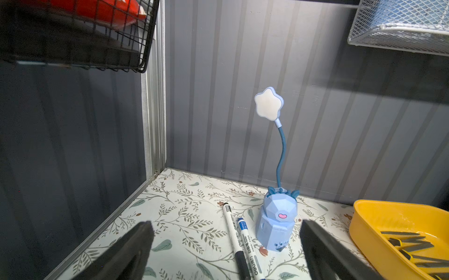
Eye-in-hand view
The along-axis distance from the fingertips to the blue-capped marker at column 255, row 266 works out to 6.7 cm.
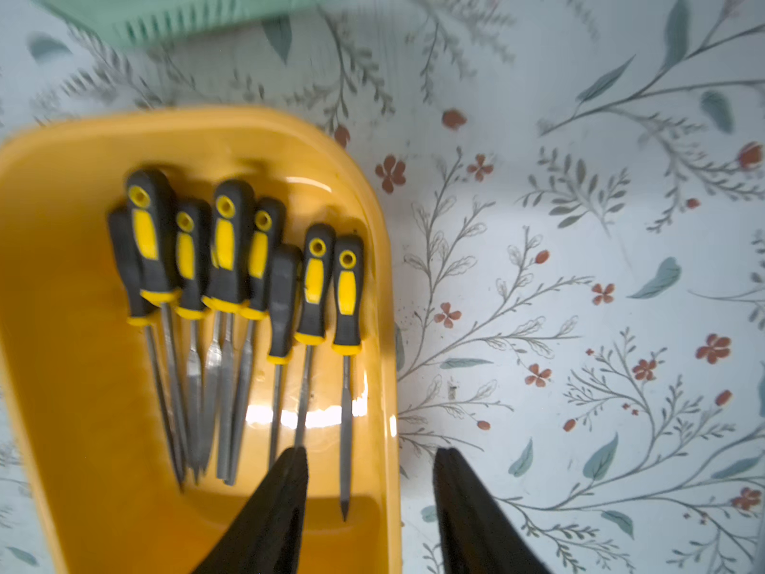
The along-axis distance from the fingertips to the shallow mustard-yellow plastic storage box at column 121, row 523 works out to 4.4 cm.
